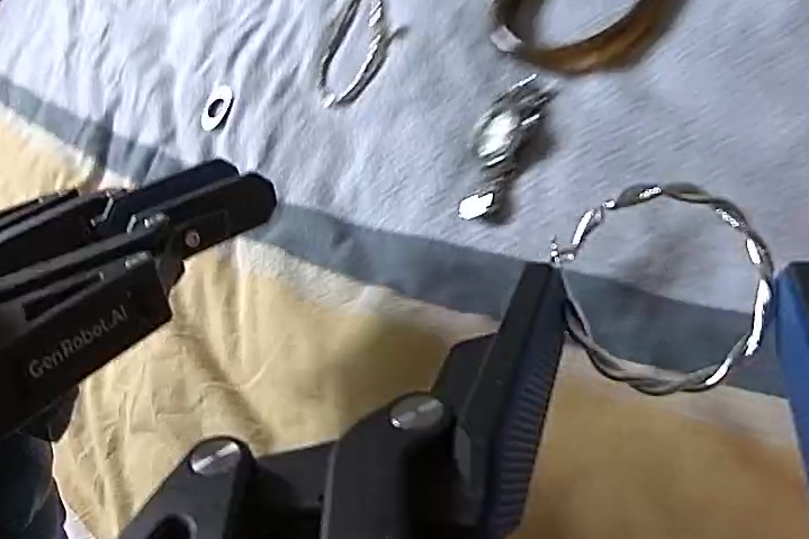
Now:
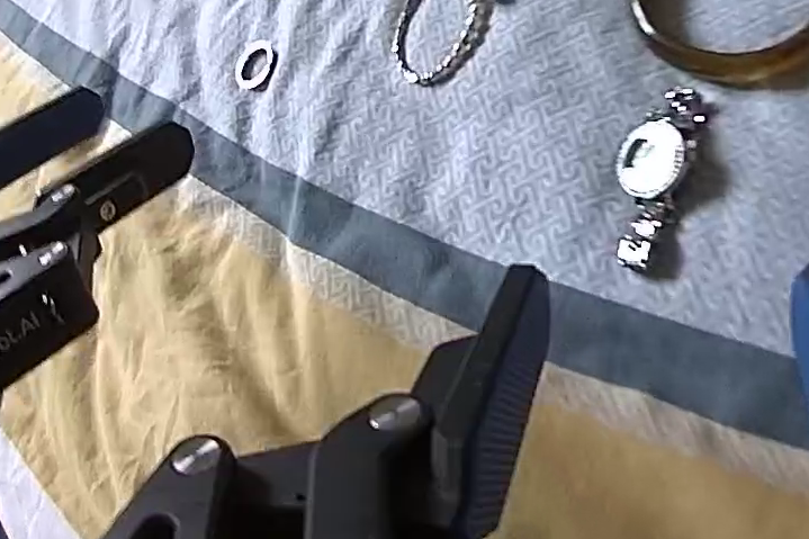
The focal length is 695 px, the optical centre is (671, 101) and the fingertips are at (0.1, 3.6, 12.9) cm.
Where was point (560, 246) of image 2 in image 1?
[427, 208]
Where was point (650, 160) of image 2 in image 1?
[494, 136]
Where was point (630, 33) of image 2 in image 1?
[491, 44]
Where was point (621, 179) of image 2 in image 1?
[475, 153]
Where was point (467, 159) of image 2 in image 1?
[365, 155]
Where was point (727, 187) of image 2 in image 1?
[555, 148]
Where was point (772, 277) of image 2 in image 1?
[583, 213]
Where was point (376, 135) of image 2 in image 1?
[301, 148]
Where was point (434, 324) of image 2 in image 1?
[336, 281]
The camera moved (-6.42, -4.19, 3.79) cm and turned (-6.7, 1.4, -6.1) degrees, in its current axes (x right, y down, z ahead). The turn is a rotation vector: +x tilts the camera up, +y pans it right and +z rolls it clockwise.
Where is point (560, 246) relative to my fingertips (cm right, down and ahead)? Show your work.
Match in image 1: (427, 208)
Lens distortion: too large to triangulate
Depth ≈ 20.2 cm
Right of the camera = (x - centre x) · depth / focal length = (560 - 671) · 20.2 / 695 = -3.2 cm
Down from the camera = (y - centre y) · depth / focal length = (246 - 101) · 20.2 / 695 = 4.2 cm
Offset = (right, down, depth) - fingertips = (-3.2, 4.2, 20.2) - (0.1, 3.6, 12.9) = (-3.3, 0.6, 7.3) cm
If I closed now, would that point be between the fingertips? no
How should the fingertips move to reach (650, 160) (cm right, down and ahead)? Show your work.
Match in image 1: (494, 136)
Lens distortion: small
With the camera's turn undone = (494, 136) rotated by (6.7, -1.4, 6.1) degrees = (477, 35)
Parallax in x = 477 - 650 = -173 px
Pixels from centre = 477 - 671 = -194 px
Depth = (focal length · move right - pixels from centre · move ahead) / parallax = (695 · (-6.42) - (-194) · 3.79) / (-173) = (-4461.9 - (-735.26)) / (-173) = -3726.64 / (-173) = 21.5 cm
Right of the camera = (x - centre x) · depth / focal length = (650 - 671) · 21.5 / 695 = -0.6 cm
Down from the camera = (y - centre y) · depth / focal length = (160 - 101) · 21.5 / 695 = 1.8 cm
Offset = (right, down, depth) - fingertips = (-0.6, 1.8, 21.5) - (0.1, 3.6, 12.9) = (-0.7, -1.8, 8.6) cm
If I closed now, would that point be between the fingertips? no
